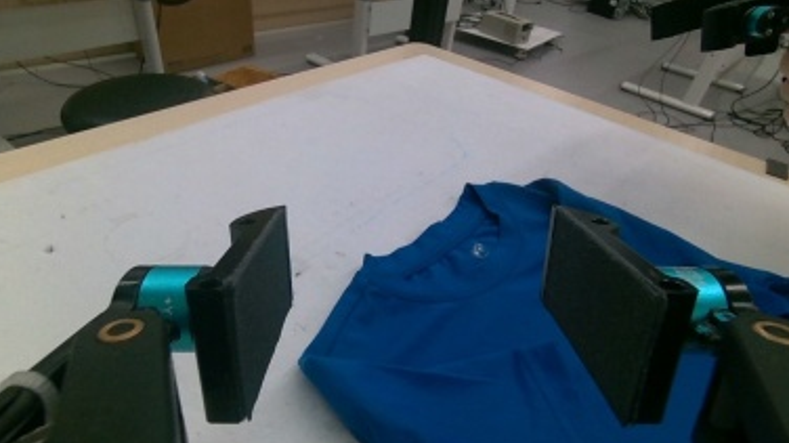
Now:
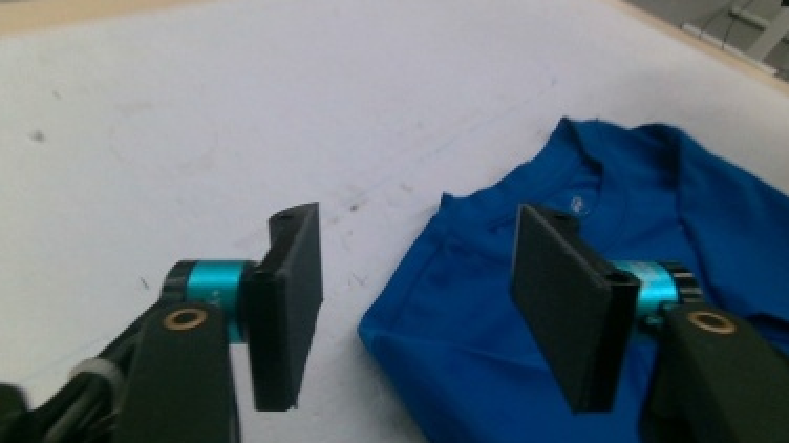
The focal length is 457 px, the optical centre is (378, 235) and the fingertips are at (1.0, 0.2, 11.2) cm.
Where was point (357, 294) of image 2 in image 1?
[300, 338]
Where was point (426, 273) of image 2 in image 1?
[353, 315]
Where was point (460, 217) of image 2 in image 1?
[379, 270]
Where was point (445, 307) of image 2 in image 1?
[369, 339]
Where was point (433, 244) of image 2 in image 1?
[357, 293]
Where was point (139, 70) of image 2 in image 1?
[126, 189]
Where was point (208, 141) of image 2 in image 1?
[182, 237]
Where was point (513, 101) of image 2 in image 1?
[429, 176]
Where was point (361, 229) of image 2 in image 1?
[304, 289]
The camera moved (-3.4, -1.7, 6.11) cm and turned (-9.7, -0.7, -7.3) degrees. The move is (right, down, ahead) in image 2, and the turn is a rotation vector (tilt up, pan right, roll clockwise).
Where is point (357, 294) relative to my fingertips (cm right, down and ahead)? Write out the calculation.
Same point in image 1: (300, 338)
Lens distortion: small
Corrected for the turn = (300, 338) rotated by (9.7, 0.7, 7.3) degrees = (300, 249)
Shift in x = 300 - 357 = -57 px
Pixels from centre = 300 - 378 = -78 px
Depth = (focal length × move right - pixels from centre × move ahead) / shift = (457 × (-3.4) - (-78) × 6.11) / (-57) = (-1553.8 - (-476.58)) / (-57) = -1077.22 / (-57) = 18.9 cm
Right of the camera = (x - centre x) × depth / focal length = (357 - 378) × 18.9 / 457 = -0.9 cm
Down from the camera = (y - centre y) × depth / focal length = (294 - 235) × 18.9 / 457 = 2.4 cm
Offset = (right, down, depth) - fingertips = (-0.9, 2.4, 18.9) - (1.0, 0.2, 11.2) = (-1.9, 2.2, 7.7) cm
If I closed now, would that point be between the fingertips? no
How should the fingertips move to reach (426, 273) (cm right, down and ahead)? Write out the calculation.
Same point in image 1: (353, 315)
Lens distortion: small
Corrected for the turn = (353, 315) rotated by (9.7, 0.7, 7.3) degrees = (354, 234)
Shift in x = 354 - 426 = -72 px
Pixels from centre = 354 - 378 = -24 px
Depth = (focal length × move right - pixels from centre × move ahead) / shift = (457 × (-3.4) - (-24) × 6.11) / (-72) = (-1553.8 - (-146.64)) / (-72) = -1407.16 / (-72) = 19.5 cm
Right of the camera = (x - centre x) × depth / focal length = (426 - 378) × 19.5 / 457 = 2.0 cm
Down from the camera = (y - centre y) × depth / focal length = (273 - 235) × 19.5 / 457 = 1.6 cm
Offset = (right, down, depth) - fingertips = (2.0, 1.6, 19.5) - (1.0, 0.2, 11.2) = (1.0, 1.4, 8.3) cm
If I closed now, would that point be between the fingertips? no
